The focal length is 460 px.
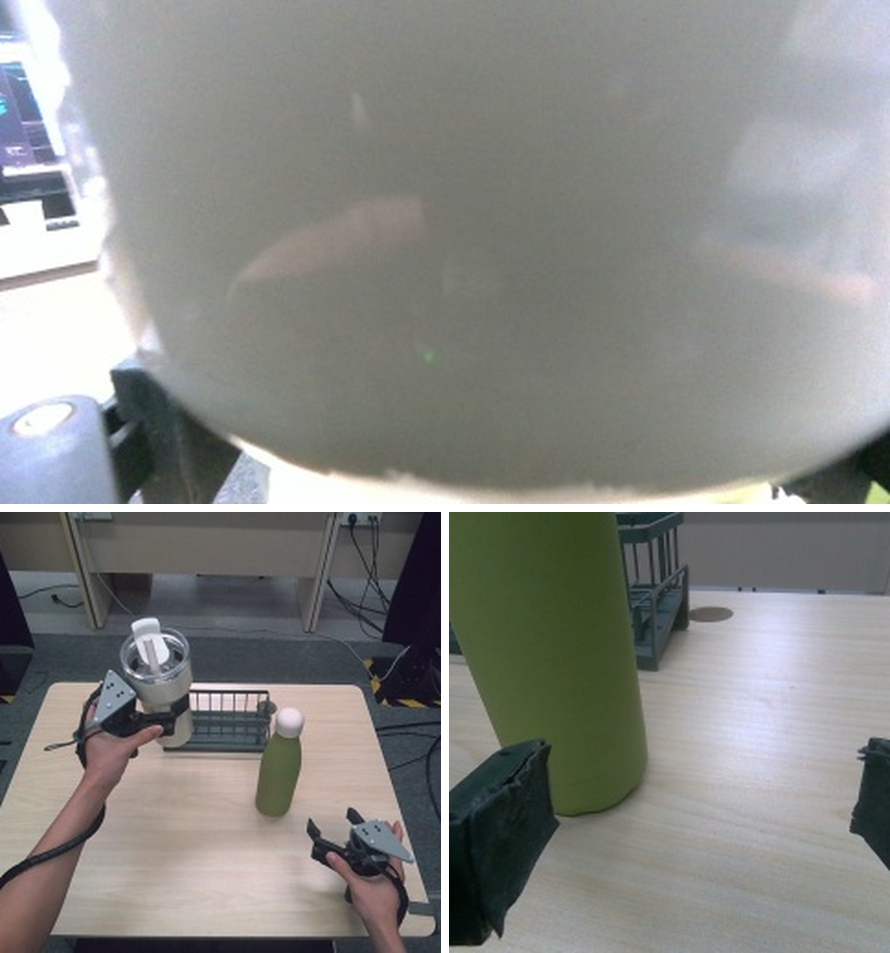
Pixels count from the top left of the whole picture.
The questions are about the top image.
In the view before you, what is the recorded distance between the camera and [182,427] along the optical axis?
7.7cm

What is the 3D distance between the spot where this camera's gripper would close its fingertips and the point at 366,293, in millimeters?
60

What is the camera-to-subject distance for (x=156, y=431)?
7.8cm

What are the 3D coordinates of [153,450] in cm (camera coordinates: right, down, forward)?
(-5.1, 3.5, 7.9)

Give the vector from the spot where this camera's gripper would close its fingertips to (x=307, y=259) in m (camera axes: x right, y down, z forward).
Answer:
(-0.027, -0.007, -0.057)

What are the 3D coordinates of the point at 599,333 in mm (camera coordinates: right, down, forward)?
(19, 10, 55)

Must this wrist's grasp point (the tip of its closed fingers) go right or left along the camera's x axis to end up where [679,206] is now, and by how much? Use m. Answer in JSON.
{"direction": "right", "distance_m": 0.017}

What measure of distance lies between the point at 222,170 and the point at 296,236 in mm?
12

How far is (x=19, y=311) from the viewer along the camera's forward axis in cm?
110.5

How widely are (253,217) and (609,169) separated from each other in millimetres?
43

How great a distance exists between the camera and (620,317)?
0.055 meters

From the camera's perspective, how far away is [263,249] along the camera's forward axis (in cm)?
5.7

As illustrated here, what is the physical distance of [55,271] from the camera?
1.131 m

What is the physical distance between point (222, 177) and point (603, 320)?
5.0 centimetres

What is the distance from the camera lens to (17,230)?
3.736 ft

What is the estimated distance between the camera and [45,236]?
1175 millimetres

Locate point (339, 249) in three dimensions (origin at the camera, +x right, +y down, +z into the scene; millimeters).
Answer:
(-13, 0, 55)

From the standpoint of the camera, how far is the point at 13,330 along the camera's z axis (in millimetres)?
1104
